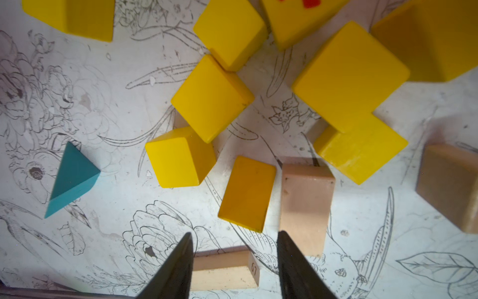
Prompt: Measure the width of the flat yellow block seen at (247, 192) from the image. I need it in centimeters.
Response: 2.9 centimeters.

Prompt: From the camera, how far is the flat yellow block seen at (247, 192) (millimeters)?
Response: 112 millimeters.

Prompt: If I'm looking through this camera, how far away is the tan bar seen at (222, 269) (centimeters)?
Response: 14.6 centimeters.

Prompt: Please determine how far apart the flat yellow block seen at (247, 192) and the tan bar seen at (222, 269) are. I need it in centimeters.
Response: 8.1 centimeters.

